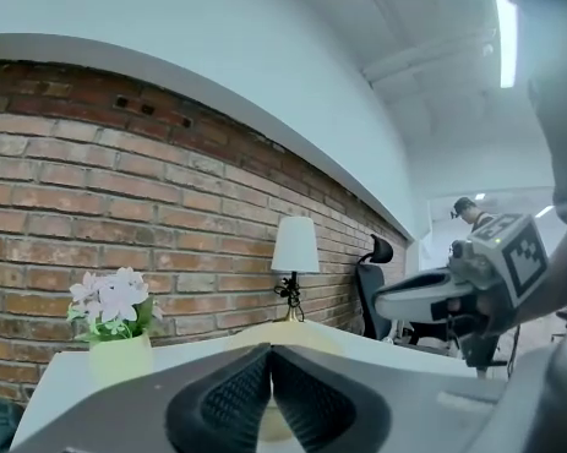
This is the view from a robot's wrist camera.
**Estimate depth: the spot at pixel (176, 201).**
18 inches.

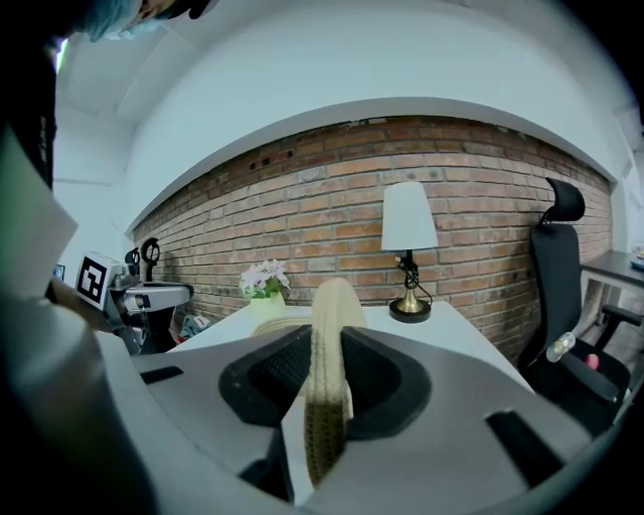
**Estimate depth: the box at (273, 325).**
12 inches.

